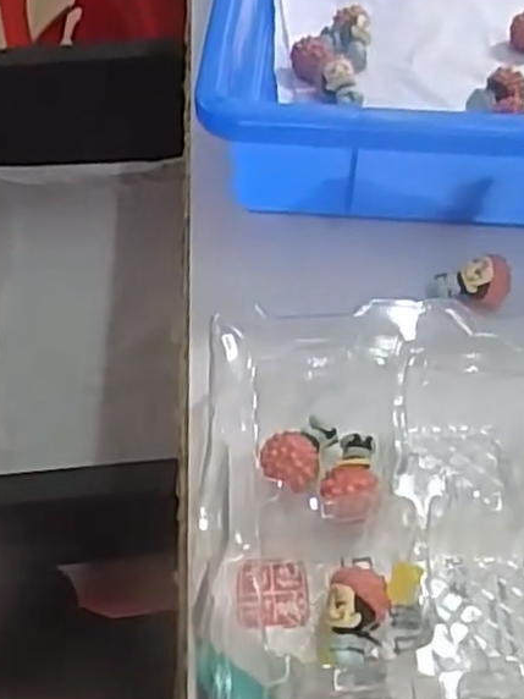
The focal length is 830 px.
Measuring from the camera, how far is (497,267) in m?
0.32

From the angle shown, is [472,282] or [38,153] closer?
[472,282]

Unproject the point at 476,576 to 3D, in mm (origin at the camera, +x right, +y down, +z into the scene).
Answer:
(70, 74, 263)

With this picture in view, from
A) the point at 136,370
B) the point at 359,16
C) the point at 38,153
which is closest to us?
the point at 359,16

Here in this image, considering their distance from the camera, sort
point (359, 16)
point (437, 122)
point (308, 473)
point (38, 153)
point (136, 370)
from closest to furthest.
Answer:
point (308, 473) < point (437, 122) < point (359, 16) < point (136, 370) < point (38, 153)

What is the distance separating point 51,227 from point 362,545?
562 mm

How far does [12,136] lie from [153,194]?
132 millimetres

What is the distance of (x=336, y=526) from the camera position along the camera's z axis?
269mm

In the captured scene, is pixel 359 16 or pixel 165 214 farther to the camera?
pixel 165 214

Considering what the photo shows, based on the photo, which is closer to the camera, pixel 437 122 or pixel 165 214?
pixel 437 122

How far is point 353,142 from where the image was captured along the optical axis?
12.40 inches

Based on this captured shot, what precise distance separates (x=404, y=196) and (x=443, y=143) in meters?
0.04

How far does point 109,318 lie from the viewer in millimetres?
730

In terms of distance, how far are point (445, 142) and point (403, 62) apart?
0.447 feet

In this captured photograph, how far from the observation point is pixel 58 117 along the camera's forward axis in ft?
2.49

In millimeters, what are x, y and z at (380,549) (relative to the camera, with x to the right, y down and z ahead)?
(39, 65, 267)

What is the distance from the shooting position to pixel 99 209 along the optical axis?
2.477 ft

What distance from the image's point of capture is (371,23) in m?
0.43

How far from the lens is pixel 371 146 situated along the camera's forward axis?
12.45 inches

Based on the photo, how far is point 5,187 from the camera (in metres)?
0.78

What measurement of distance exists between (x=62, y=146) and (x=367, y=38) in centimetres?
42.4

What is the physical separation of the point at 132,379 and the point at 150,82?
9.93 inches

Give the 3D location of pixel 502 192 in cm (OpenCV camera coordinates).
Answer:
(9.9, -6.5, 34.4)
